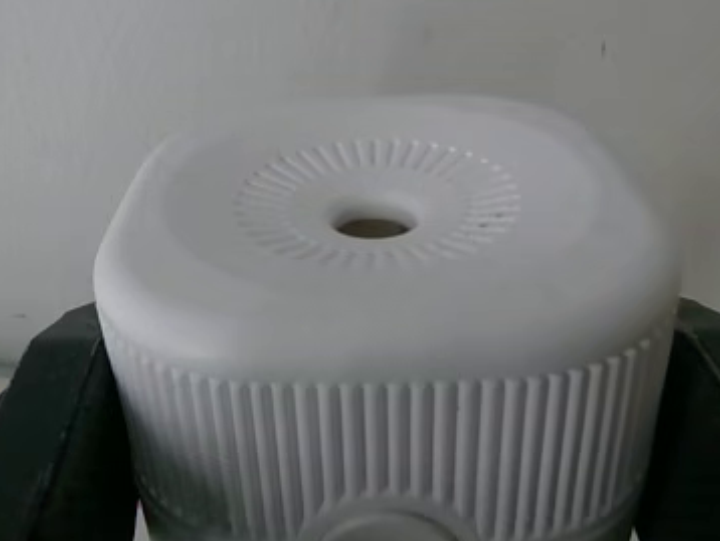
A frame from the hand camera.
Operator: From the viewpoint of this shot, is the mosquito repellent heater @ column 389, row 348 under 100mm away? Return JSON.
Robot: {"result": true}
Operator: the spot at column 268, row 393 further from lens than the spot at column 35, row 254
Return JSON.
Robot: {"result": false}
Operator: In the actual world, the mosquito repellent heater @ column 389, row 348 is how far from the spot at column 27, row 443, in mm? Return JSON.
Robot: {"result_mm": 32}
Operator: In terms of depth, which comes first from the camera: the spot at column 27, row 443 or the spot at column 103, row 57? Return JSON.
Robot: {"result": "spot at column 27, row 443"}
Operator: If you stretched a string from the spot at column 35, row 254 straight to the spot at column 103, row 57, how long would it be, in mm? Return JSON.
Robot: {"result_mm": 69}
